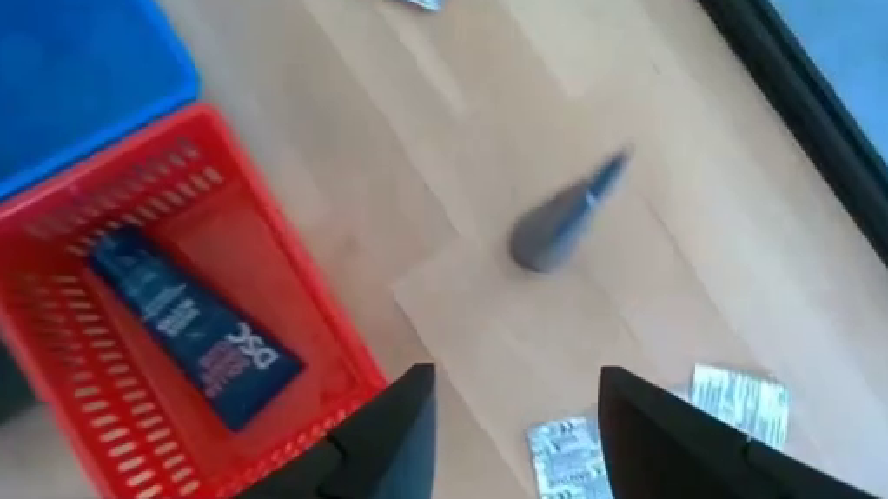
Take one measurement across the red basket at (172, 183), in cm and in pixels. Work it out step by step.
Physical size ≈ 11.1 cm
Edge pixels: (40, 395), (298, 238)
Size in the image = √((298 - 40)² + (395 - 238)²) = 302 px
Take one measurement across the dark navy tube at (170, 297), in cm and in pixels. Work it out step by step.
Physical size ≈ 10.2 cm
Edge pixels: (109, 233), (268, 398)
Size in the image = √((268 - 109)² + (398 - 233)²) = 229 px
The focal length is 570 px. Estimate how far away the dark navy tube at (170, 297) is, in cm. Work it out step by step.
Depth = focal length × physical size / size in the image = 570 × 10.2 / 229 = 25.4 cm
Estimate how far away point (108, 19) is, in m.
0.283
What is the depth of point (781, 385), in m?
0.304
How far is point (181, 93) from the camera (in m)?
0.229
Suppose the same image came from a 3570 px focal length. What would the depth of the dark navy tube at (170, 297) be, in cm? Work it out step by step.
Depth = focal length × physical size / size in the image = 3570 × 10.2 / 229 = 159.0 cm
